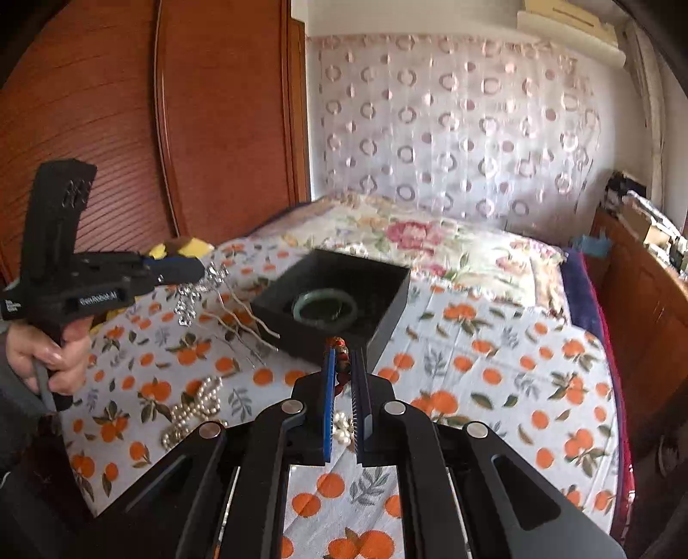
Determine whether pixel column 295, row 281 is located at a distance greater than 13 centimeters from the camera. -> Yep
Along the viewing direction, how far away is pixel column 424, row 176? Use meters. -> 1.865
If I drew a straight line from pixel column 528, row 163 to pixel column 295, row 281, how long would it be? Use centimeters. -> 198.3
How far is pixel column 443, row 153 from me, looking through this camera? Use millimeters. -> 1691
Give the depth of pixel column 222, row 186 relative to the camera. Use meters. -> 0.966
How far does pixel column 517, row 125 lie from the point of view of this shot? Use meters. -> 1.284
